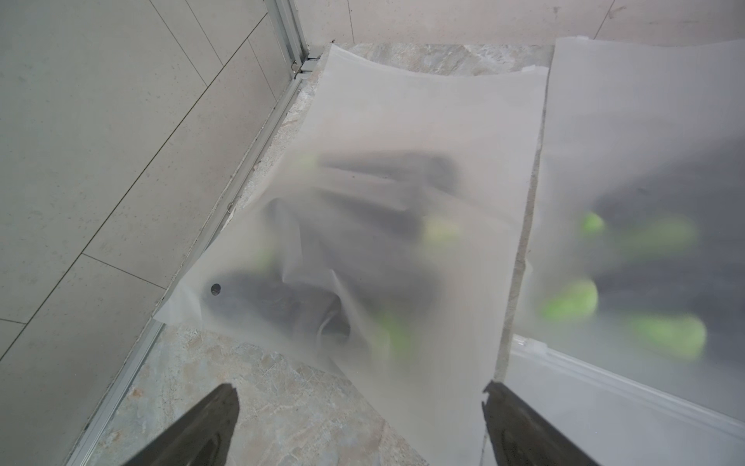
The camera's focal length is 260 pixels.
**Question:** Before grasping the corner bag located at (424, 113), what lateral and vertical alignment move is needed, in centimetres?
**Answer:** 6.4 to the right, 8.0 up

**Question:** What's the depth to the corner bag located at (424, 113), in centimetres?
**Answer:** 26.9

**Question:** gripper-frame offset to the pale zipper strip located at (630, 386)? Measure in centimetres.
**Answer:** 15.7 to the right, 4.9 down, 3.8 forward

